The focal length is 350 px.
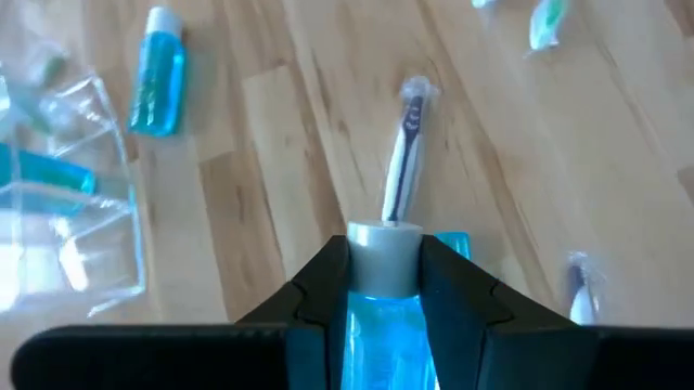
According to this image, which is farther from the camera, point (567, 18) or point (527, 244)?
point (567, 18)

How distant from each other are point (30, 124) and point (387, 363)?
1.085ft

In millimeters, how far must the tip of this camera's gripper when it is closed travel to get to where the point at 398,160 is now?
119

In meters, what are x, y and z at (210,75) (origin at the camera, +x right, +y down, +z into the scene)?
(-0.104, -0.093, 0.263)

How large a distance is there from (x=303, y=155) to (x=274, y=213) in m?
0.043

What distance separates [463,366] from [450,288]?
1.5 centimetres

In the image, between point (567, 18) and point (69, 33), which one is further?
point (69, 33)

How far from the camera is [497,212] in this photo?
8.12 inches

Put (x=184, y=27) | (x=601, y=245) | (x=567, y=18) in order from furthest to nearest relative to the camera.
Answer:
(x=184, y=27) → (x=567, y=18) → (x=601, y=245)

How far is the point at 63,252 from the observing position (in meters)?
0.254

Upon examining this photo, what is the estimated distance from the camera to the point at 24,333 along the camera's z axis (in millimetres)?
247

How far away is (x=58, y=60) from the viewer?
293 millimetres

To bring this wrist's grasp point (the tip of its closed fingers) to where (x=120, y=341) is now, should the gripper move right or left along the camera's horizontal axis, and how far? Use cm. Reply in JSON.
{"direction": "left", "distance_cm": 3.3}

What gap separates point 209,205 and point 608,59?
27.2 cm

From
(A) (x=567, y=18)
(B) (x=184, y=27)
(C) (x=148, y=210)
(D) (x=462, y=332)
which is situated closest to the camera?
(D) (x=462, y=332)

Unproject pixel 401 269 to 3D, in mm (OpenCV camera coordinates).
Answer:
(15, 20, 98)

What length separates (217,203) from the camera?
0.789 feet

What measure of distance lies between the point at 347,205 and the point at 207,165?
0.347ft

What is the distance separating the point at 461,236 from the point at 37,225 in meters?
0.307

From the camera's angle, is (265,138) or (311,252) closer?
(311,252)

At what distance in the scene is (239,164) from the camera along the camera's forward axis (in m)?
0.244

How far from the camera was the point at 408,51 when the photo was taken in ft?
0.780

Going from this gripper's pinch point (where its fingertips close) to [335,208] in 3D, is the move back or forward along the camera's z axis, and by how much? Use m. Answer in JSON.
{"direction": "forward", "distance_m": 0.115}

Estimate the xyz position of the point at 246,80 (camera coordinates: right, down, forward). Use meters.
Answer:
(-0.075, -0.086, 0.256)

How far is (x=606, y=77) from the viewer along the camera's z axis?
0.210 meters

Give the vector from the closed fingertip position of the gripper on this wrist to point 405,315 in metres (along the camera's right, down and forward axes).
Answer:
(0.022, 0.048, 0.091)

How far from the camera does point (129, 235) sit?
0.812 feet
